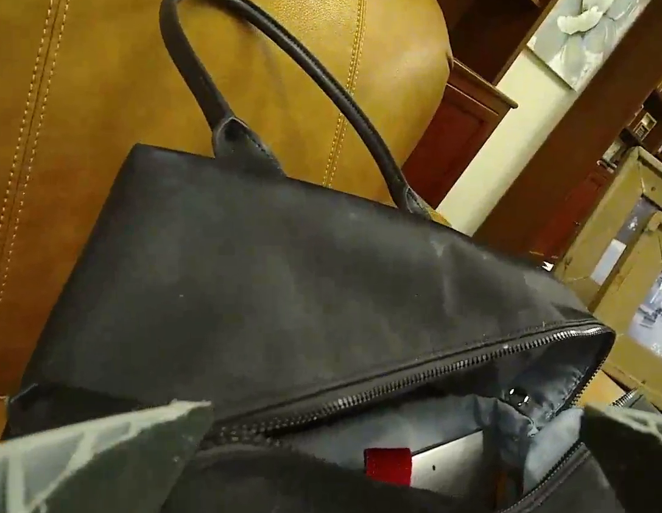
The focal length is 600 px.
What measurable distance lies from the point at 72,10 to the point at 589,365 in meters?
0.441

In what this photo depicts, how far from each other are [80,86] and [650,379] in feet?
2.881

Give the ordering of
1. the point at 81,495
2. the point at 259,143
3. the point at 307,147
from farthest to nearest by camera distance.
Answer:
1. the point at 307,147
2. the point at 259,143
3. the point at 81,495

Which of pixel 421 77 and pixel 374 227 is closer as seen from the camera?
pixel 374 227

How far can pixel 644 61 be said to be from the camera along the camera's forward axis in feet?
9.713

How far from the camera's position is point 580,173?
10.467 feet

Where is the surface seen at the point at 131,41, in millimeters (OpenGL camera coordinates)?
(-143, 152, -420)

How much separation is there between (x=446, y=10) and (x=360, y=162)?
1703 millimetres

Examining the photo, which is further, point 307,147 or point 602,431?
point 307,147

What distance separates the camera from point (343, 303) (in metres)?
0.218

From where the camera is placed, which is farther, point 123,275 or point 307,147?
point 307,147

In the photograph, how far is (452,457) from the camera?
353 millimetres

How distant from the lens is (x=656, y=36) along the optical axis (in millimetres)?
2911

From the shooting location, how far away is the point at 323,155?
22.86 inches

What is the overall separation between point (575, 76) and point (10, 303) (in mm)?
3163

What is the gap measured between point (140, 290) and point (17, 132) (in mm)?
280

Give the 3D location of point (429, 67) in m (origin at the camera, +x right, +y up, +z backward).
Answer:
(0.119, 0.235, -0.718)

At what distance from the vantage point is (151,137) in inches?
17.70

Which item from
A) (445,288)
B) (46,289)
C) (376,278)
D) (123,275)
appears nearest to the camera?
(123,275)

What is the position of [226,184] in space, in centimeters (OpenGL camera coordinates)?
(-3.5, 2.4, -19.9)

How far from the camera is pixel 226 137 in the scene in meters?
0.287

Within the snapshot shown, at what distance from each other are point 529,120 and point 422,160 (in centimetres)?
136.4

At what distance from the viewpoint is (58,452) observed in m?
0.083
